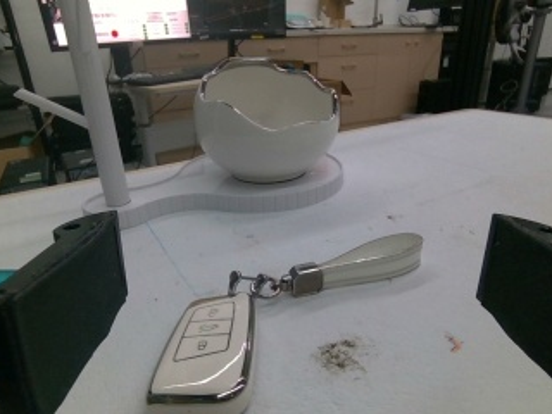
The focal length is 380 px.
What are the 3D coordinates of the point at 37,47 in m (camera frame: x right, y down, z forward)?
(-1.700, -1.135, 2.588)

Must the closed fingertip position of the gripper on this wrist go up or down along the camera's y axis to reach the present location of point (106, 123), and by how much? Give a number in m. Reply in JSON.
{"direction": "up", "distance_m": 0.073}

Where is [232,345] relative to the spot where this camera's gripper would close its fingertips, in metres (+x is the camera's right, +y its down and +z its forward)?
(-0.026, 0.056, 0.056)

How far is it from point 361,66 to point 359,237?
3.161 metres

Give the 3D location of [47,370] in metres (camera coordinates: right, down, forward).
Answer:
(-0.037, 0.026, 0.059)

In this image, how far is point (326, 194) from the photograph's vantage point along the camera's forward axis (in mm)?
350

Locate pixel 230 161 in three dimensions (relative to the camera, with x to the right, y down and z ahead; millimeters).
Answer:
(-40, -40, 326)

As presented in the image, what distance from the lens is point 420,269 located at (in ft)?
0.782

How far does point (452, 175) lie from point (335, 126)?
154 millimetres

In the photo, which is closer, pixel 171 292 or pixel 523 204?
pixel 171 292

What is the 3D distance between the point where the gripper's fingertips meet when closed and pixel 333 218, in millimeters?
201

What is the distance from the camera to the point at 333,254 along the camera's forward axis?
10.15 inches

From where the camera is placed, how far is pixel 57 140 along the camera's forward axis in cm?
234.1

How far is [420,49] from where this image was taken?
134.51 inches

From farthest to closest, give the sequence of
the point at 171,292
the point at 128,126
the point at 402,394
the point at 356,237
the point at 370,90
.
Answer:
the point at 370,90, the point at 128,126, the point at 356,237, the point at 171,292, the point at 402,394

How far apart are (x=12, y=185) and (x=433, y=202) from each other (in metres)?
1.431

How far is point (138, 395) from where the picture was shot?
15.3 centimetres

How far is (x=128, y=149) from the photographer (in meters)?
2.147

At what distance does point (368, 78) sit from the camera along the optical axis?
10.532 feet

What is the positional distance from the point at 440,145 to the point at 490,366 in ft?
1.355

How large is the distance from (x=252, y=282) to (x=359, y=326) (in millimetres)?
69

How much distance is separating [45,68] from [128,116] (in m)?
1.128

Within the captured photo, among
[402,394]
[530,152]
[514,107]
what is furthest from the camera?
[514,107]

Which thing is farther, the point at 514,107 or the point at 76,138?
the point at 514,107

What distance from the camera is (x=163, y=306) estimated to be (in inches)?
8.18

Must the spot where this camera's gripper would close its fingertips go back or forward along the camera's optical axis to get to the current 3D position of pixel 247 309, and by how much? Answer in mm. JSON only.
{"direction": "forward", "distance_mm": 78}

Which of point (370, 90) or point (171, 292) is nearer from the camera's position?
point (171, 292)
